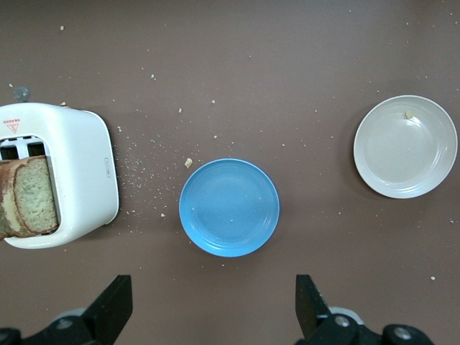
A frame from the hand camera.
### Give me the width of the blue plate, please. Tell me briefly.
Around 20 cm, I'd say.

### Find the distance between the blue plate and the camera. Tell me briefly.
The camera is 56 cm from the blue plate.

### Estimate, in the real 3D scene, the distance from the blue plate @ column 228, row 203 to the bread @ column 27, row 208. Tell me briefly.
That's roughly 33 cm.

